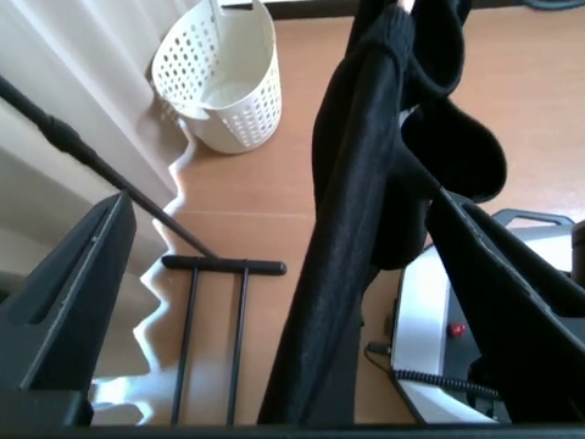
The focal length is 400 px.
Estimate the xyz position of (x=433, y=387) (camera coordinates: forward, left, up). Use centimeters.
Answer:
(86.1, -29.5, -35.5)

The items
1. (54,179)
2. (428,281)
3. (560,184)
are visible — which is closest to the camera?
(54,179)

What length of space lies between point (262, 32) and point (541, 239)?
3.069 feet

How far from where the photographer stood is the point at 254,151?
133.3 centimetres

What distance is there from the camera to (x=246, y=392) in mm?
1088

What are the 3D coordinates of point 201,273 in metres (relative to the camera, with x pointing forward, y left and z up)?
(1.210, 0.283, -0.168)

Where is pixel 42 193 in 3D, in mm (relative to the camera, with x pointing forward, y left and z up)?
(672, 452, 48)

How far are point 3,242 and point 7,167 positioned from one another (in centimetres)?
12.3

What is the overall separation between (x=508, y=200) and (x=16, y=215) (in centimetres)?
120.0

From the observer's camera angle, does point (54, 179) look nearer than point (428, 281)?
Yes

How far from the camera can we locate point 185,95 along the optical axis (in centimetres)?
126.5

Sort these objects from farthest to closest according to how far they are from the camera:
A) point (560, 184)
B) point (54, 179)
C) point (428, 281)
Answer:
1. point (560, 184)
2. point (428, 281)
3. point (54, 179)

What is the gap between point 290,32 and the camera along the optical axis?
4.874 ft

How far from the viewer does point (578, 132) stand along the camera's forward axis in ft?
3.943

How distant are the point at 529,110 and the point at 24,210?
1352 millimetres

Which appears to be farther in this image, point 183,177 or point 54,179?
point 183,177

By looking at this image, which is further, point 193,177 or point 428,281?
point 193,177

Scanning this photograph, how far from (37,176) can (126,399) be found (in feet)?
2.482

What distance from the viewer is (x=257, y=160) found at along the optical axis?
1.320m

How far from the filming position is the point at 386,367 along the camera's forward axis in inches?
40.60

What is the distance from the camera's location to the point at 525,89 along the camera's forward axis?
126.9 centimetres

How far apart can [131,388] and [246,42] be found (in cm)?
112.8

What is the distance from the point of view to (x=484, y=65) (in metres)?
1.316
